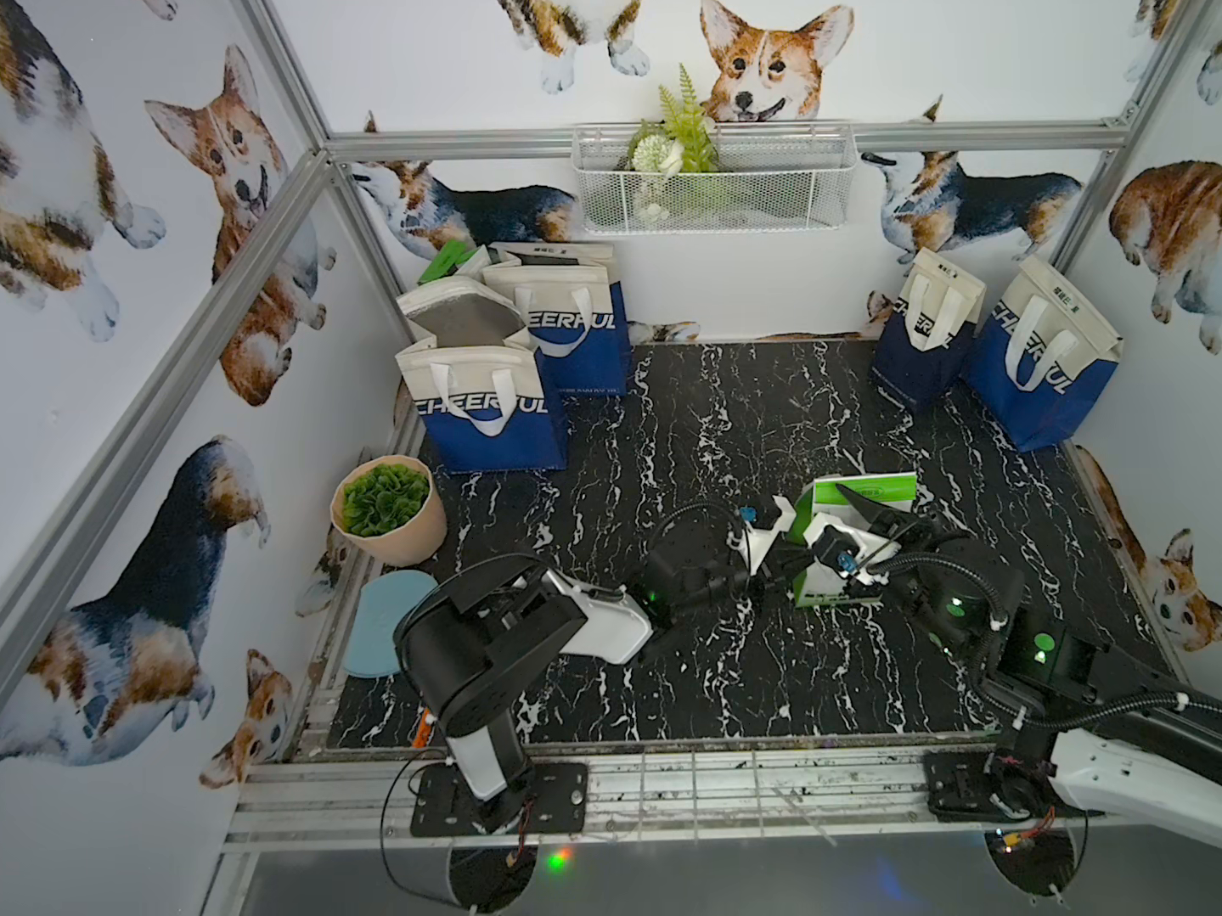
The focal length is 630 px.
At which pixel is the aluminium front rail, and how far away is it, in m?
(847, 783), 0.768 m
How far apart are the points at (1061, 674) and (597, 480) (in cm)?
70.8
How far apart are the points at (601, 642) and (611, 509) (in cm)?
42.0
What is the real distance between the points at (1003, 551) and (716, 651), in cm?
46.0
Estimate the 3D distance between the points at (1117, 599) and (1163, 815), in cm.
40.3
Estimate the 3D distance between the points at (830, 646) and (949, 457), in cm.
39.7
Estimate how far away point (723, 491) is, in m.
1.03
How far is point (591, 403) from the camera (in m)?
1.15
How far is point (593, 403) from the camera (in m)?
1.15
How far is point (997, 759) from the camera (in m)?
0.68
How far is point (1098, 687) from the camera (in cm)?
51.7
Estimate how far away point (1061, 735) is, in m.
0.65
